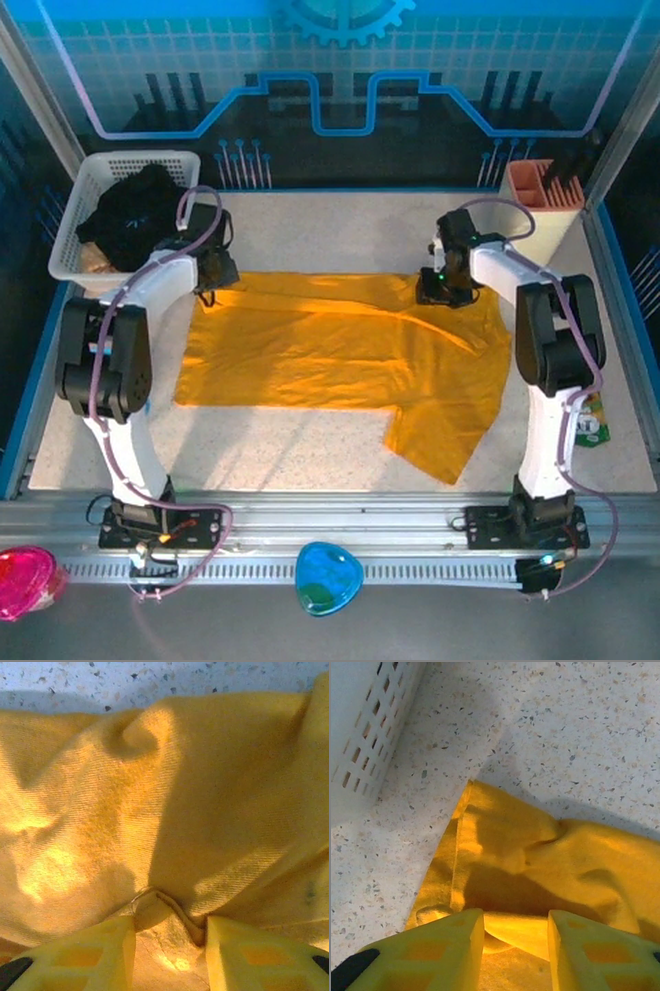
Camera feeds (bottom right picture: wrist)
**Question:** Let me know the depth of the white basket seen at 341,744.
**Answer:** roughly 6.9cm

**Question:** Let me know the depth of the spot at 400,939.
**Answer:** roughly 7.0cm

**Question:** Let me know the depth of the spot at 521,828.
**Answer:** roughly 14.9cm

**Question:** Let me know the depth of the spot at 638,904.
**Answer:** roughly 15.2cm

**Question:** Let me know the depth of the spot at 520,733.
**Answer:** roughly 17.2cm

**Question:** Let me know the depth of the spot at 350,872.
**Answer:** roughly 16.8cm

